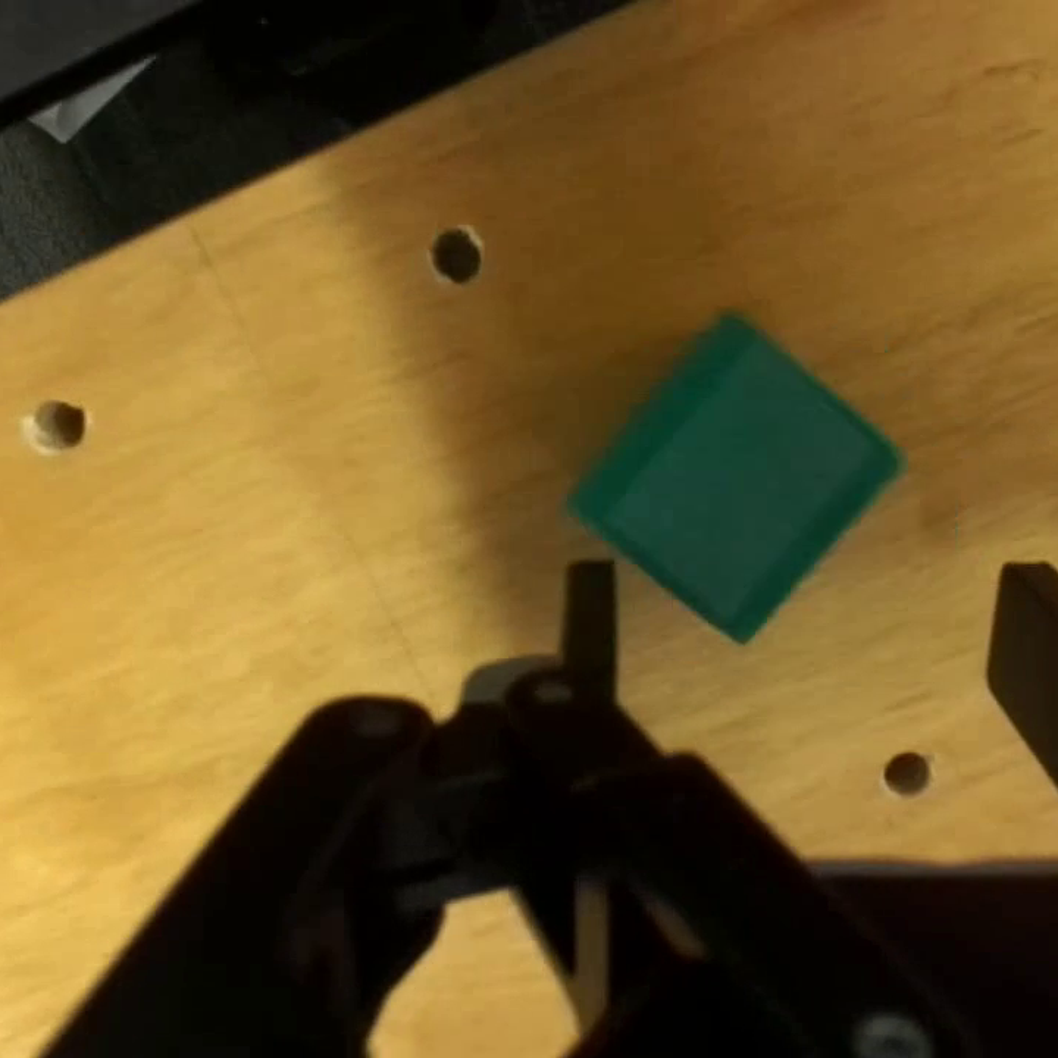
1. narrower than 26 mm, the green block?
Nope
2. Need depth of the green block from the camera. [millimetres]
That's 179 mm.
